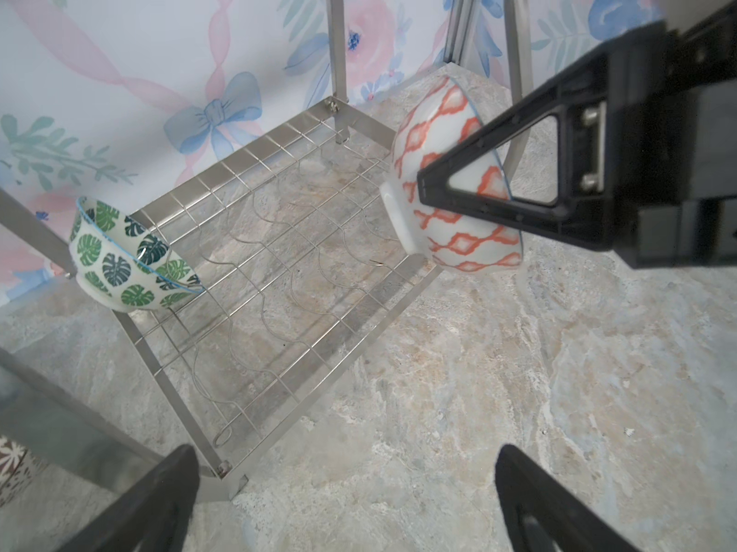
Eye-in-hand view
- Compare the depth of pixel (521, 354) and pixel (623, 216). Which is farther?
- pixel (521, 354)
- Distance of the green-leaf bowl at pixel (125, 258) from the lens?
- about 22.9 cm
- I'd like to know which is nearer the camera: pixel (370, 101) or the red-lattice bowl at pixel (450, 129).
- the red-lattice bowl at pixel (450, 129)
